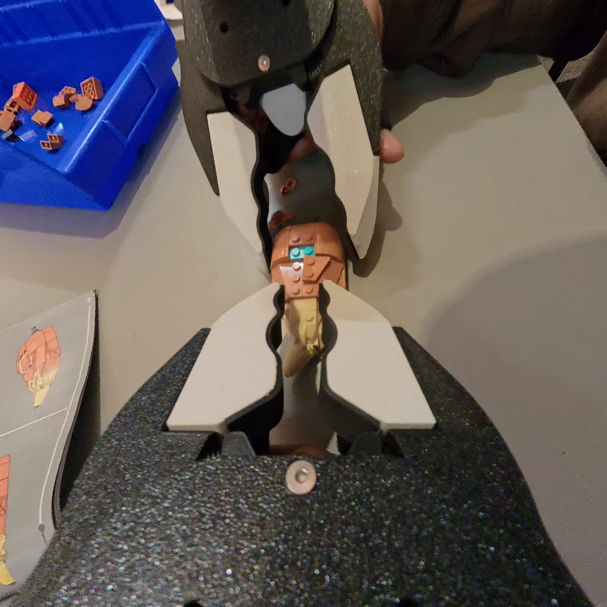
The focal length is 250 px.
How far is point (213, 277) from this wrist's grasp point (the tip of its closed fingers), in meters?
0.088

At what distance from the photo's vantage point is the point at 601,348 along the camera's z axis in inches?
5.34

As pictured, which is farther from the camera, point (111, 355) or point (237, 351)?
point (111, 355)

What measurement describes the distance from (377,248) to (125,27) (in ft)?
1.161

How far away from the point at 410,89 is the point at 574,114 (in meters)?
0.126

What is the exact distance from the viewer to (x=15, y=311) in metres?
0.222

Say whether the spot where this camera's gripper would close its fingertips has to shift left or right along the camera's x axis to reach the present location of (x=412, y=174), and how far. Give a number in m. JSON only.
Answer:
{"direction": "right", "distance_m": 0.085}

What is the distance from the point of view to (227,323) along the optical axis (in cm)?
9.7

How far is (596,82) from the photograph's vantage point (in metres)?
0.180

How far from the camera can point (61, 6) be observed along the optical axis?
260mm

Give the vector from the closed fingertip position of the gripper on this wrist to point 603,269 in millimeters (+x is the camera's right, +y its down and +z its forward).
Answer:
(177, -11, 5)

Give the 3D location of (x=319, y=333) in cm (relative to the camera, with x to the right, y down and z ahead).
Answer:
(0.9, 1.8, 14.8)

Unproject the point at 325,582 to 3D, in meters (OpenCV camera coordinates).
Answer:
(0.003, 0.042, 0.038)

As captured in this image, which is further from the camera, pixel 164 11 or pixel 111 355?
pixel 164 11

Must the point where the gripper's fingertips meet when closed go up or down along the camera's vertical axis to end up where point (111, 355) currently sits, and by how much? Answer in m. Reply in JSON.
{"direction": "down", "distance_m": 0.048}

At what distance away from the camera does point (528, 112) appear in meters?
0.198

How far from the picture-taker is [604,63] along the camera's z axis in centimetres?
17.3

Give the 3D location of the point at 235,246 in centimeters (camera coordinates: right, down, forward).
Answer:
(-5.5, -4.6, 20.5)

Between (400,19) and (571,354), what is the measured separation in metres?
0.245

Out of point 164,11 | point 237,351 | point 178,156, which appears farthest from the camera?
point 164,11

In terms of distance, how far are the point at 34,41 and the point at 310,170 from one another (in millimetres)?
380

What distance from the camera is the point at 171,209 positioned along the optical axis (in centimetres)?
23.3

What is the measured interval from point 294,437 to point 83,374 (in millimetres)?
152

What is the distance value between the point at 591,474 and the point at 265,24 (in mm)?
256

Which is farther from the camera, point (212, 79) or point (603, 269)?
point (603, 269)

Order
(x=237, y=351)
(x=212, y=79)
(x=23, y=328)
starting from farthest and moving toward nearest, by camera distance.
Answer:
(x=23, y=328) > (x=212, y=79) > (x=237, y=351)

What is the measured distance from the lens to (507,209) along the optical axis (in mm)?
173
